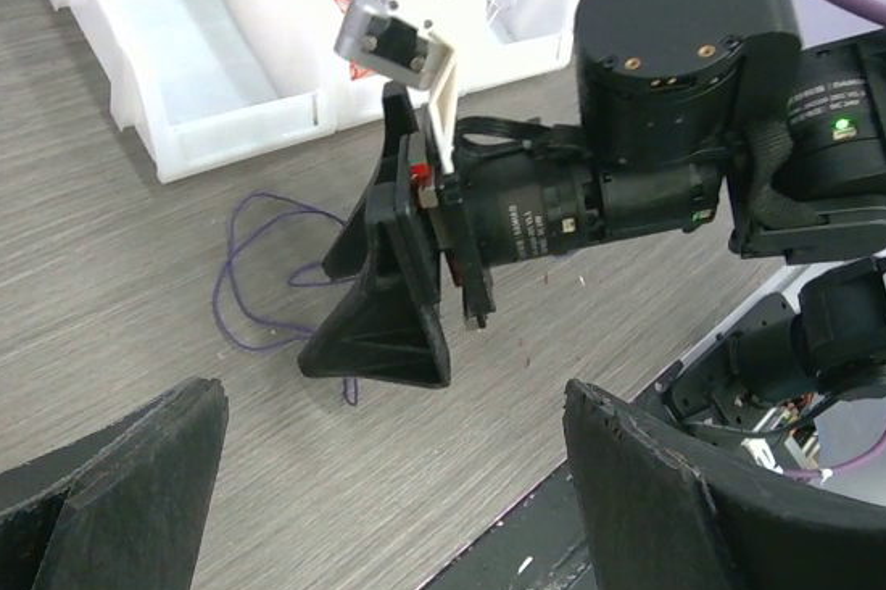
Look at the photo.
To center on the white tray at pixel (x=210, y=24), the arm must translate left.
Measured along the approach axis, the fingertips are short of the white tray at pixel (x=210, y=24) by 34.7 cm.
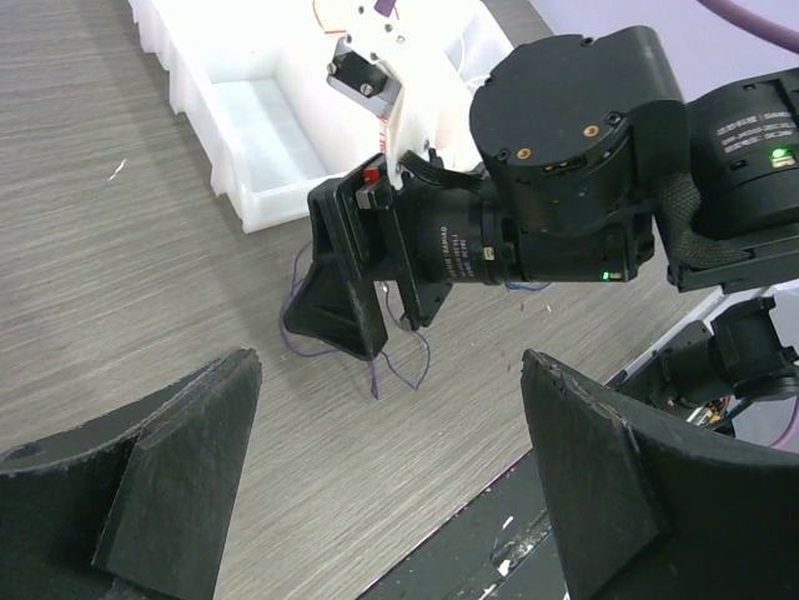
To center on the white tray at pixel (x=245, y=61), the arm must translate left.
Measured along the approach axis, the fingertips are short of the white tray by 38.1 cm.
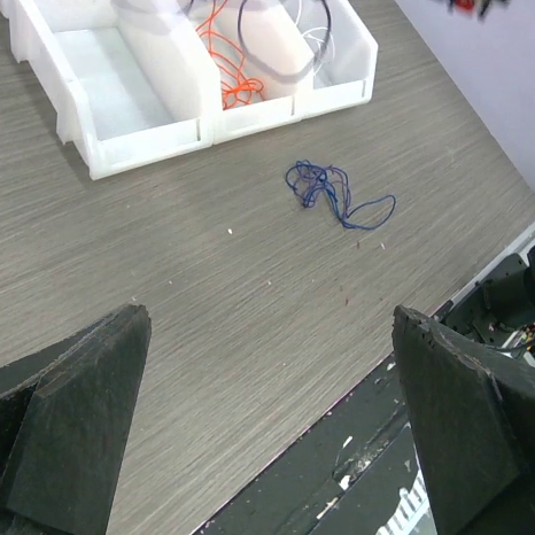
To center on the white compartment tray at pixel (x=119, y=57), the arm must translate left.
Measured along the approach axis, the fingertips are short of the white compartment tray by 36.4 cm.
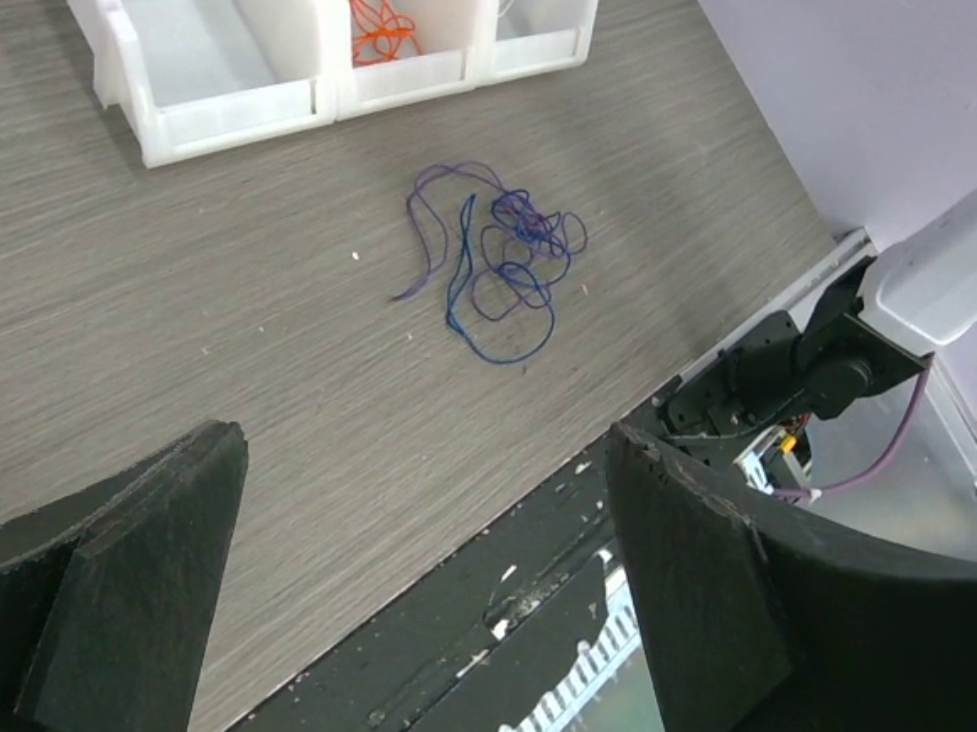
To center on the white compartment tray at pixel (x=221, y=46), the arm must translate left.
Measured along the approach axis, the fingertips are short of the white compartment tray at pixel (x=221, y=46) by 33.7 cm.
